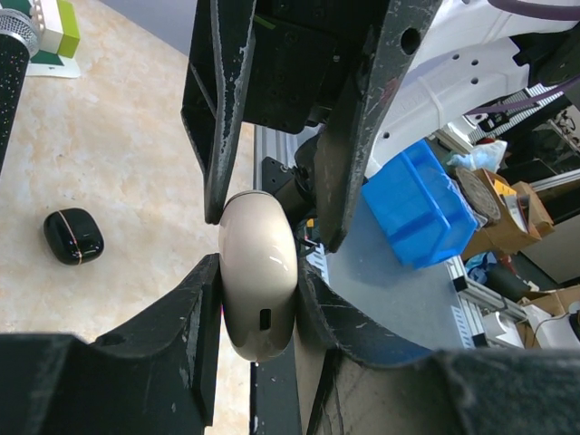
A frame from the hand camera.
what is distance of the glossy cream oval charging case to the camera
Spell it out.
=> Eleven centimetres
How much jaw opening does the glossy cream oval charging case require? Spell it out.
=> Two centimetres
